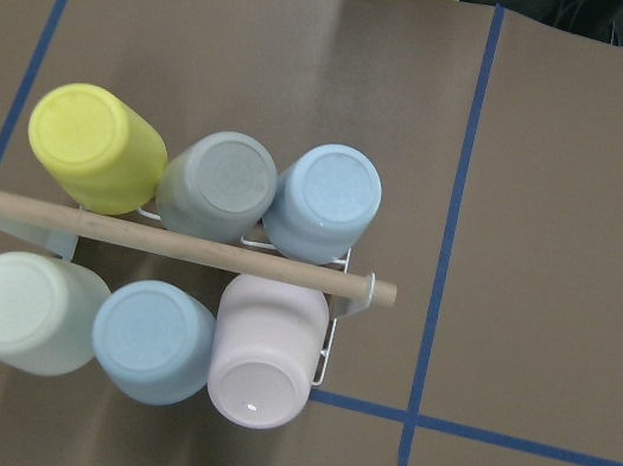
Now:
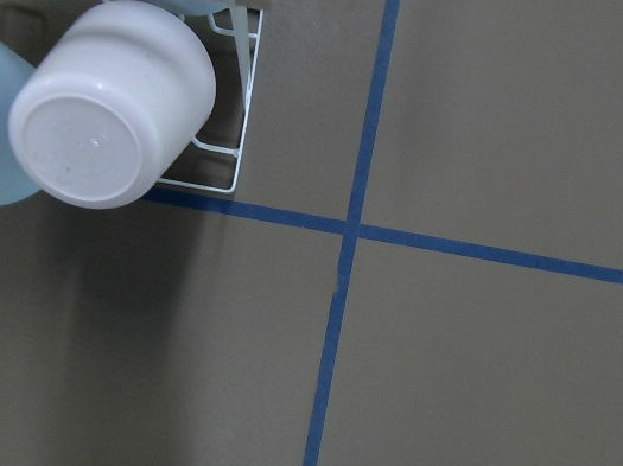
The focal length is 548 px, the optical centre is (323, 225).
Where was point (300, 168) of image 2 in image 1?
[372, 365]
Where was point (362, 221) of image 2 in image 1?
[420, 412]
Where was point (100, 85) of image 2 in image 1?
[277, 353]
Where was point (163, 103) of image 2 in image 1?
[309, 357]
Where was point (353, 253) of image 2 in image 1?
[411, 438]
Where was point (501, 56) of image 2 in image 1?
[534, 282]
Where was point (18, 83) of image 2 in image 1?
[210, 335]
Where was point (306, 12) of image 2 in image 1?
[383, 241]
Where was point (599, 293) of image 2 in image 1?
out of view
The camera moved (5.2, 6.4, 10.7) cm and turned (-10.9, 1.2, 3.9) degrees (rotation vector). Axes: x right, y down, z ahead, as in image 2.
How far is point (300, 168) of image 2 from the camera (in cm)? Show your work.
Match in image 1: (372, 365)
Lens distortion: small
Without the rotation = (372, 365) rotated by (10.9, -1.2, -3.9) degrees = (365, 255)
Shift in y = 255 - 168 = 87 px
Pixels from centre = 255 - 225 = 30 px
Depth = (focal length · move down - pixels from centre · move ahead) / shift = (548 · 6.4 - 30 · 10.7) / 87 = (3507.2 - 321) / 87 = 3186.2 / 87 = 36.6 cm
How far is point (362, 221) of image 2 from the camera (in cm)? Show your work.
Match in image 1: (420, 412)
Lens distortion: small
Without the rotation = (420, 412) rotated by (10.9, -1.2, -3.9) degrees = (413, 295)
Shift in y = 295 - 221 = 74 px
Pixels from centre = 295 - 225 = 70 px
Depth = (focal length · move down - pixels from centre · move ahead) / shift = (548 · 6.4 - 70 · 10.7) / 74 = (3507.2 - 749) / 74 = 2758.2 / 74 = 37.3 cm
